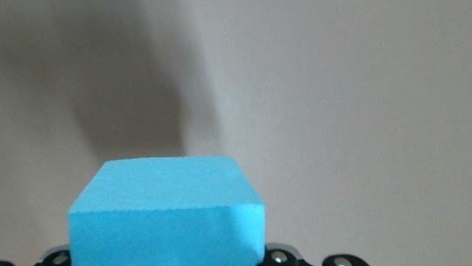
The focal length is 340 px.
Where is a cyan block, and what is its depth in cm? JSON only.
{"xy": [168, 230], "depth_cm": 9.8}
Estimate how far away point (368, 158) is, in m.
0.267
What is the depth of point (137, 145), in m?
0.244
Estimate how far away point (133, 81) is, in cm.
23.9
